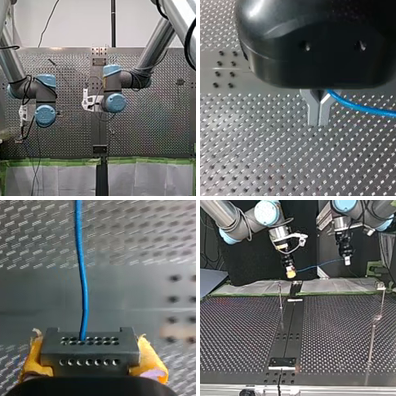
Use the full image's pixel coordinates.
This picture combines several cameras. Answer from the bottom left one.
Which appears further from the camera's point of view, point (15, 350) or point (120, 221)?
point (15, 350)

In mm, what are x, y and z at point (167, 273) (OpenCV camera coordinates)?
(98, -35, 403)

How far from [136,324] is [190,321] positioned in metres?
0.077

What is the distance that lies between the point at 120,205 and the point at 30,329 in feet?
0.736

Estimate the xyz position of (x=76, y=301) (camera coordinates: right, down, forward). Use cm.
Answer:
(-3.2, 0.6, 41.4)

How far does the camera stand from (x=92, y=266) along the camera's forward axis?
1.331ft

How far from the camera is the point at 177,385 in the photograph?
16.75 inches

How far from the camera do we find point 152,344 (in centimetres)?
41.8

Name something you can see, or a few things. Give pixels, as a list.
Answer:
- grey rectangular connector (89, 345)
- thin blue cable (81, 261)

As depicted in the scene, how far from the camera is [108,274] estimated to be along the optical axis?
1.334ft

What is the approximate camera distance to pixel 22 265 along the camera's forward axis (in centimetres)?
41.0

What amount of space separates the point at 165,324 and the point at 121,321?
63 mm

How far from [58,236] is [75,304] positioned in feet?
0.335

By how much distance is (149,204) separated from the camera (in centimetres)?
39.0

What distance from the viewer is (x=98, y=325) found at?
16.45 inches

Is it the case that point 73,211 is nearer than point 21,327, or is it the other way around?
point 73,211

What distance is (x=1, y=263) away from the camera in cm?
41.1
